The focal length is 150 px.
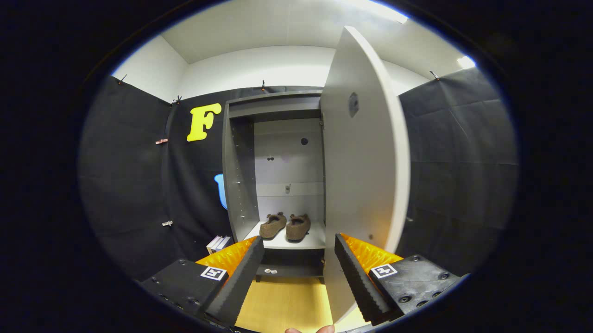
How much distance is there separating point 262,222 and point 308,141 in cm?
52.8

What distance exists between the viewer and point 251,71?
2.718ft

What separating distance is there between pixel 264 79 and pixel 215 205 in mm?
1027

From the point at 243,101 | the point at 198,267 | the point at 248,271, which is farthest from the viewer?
the point at 243,101

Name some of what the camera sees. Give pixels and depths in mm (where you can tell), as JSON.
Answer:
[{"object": "cabinet", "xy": [241, 175], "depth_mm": 586}, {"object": "door", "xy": [365, 175]}, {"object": "wooden floor", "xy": [282, 300]}]

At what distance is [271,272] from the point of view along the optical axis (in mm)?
512

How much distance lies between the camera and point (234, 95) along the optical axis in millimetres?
804

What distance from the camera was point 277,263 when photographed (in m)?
0.58

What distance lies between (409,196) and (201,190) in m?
1.42

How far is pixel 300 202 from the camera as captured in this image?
29.46 inches

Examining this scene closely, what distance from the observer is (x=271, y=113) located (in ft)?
1.67

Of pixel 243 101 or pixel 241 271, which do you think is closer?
pixel 241 271

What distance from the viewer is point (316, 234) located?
57.9cm

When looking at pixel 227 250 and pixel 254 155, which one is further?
pixel 254 155

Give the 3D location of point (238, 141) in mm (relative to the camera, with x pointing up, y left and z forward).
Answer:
(143, 249, 567)

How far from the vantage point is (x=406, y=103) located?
0.81m

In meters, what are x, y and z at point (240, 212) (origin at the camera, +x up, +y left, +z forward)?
(-0.178, 0.232, 0.539)

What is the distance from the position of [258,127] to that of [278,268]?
79.0 cm
